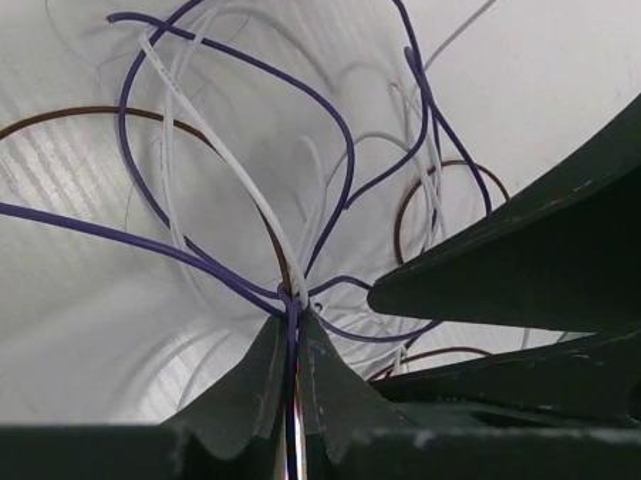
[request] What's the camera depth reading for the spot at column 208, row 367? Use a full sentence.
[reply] From where the picture was taken, the spot at column 208, row 367 is about 7 inches away.
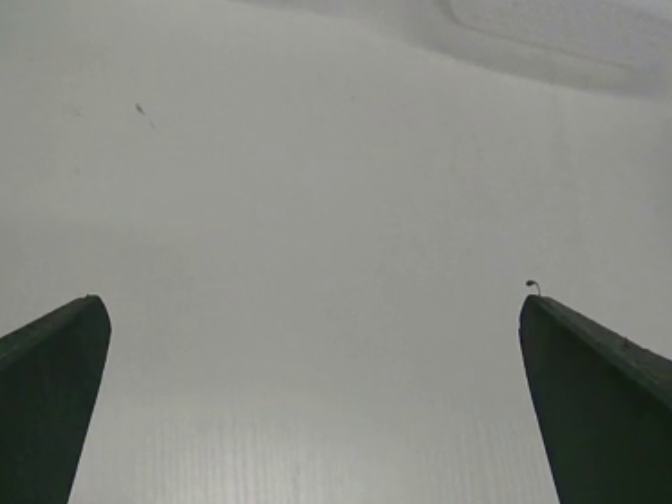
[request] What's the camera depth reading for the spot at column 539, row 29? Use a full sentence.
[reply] From where the picture was taken, the spot at column 539, row 29 is about 19 inches away.
